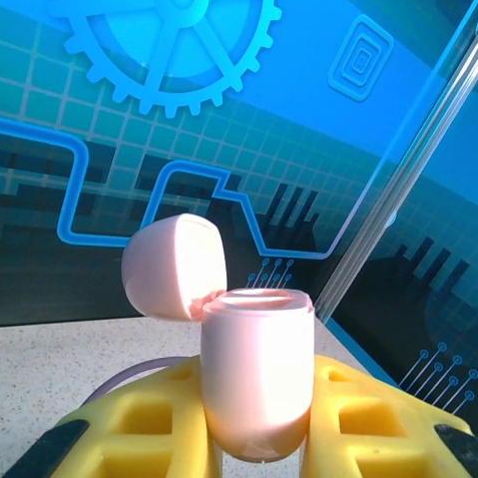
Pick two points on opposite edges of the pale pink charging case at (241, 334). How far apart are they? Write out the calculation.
Physical span ~ 4.7 cm
Endpoints: (170, 218), (304, 437)
Apparent span = sqrt((304 - 170)**2 + (437 - 218)**2) = 257 px
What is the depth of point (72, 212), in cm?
51.9
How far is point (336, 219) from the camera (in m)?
0.858
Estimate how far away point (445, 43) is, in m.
0.729
